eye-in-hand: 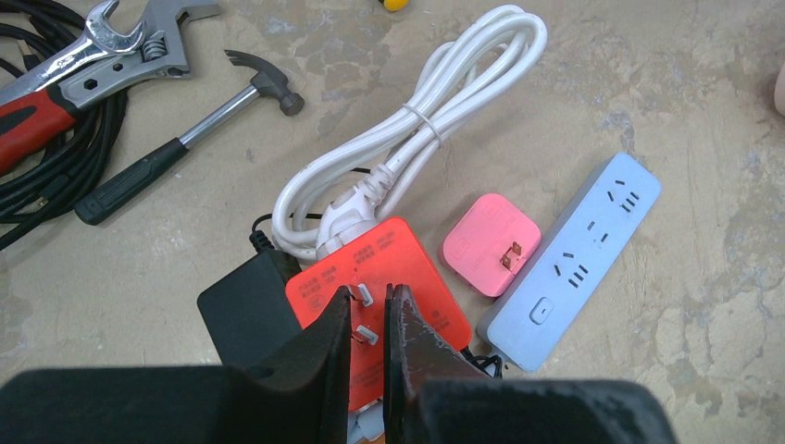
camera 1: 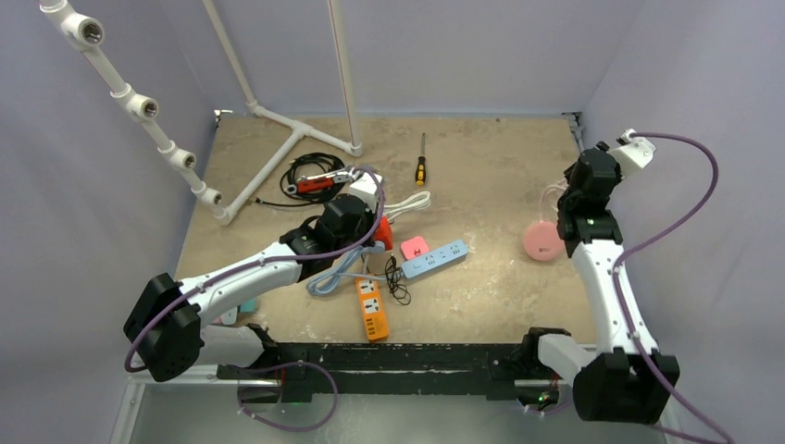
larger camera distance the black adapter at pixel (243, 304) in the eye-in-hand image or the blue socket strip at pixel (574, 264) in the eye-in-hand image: The blue socket strip.
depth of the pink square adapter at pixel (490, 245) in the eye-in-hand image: 0.28 m.
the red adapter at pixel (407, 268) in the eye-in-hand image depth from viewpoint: 0.16 m.
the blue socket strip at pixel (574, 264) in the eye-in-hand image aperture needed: 0.05 m.
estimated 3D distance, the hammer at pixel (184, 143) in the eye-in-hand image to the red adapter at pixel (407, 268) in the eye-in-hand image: 0.21 m.
